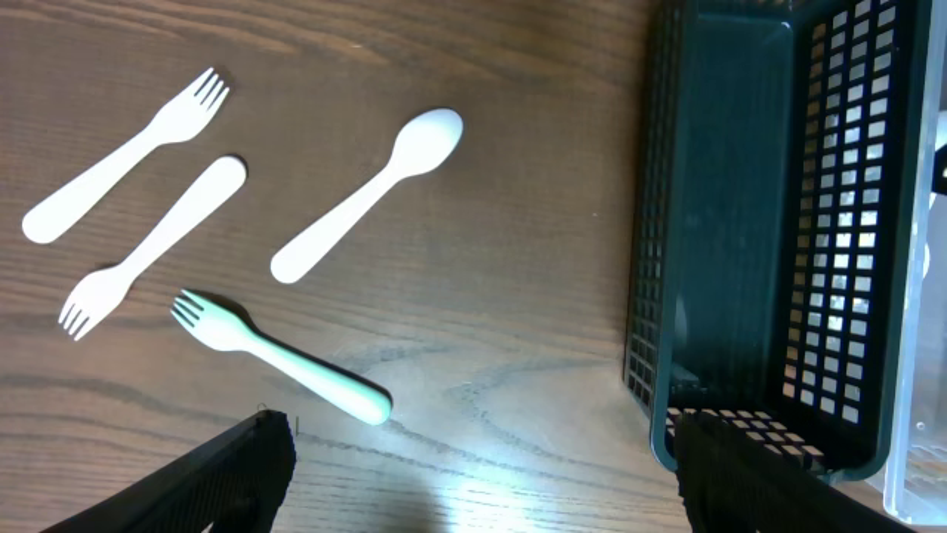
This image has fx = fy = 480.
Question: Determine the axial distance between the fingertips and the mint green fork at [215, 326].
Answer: 18.9cm.

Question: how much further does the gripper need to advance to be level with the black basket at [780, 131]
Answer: 26.4cm.

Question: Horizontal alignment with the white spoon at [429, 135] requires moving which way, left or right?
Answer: Left.

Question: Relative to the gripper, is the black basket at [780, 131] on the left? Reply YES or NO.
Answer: NO.

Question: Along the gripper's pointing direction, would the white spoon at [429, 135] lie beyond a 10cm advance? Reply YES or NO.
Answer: YES.

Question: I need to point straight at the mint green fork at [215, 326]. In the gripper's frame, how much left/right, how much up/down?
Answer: 16.9cm left, then 9.8cm down.

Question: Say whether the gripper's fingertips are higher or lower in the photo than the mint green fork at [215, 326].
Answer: Lower.

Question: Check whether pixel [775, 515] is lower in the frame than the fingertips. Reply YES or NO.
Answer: YES.

